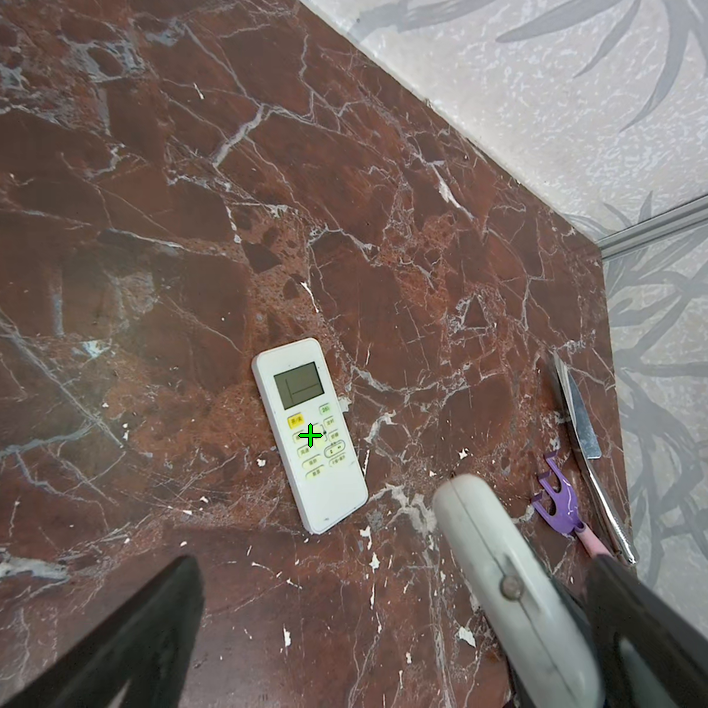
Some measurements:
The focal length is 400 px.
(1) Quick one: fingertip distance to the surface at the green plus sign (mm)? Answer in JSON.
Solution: {"answer_mm": 211}
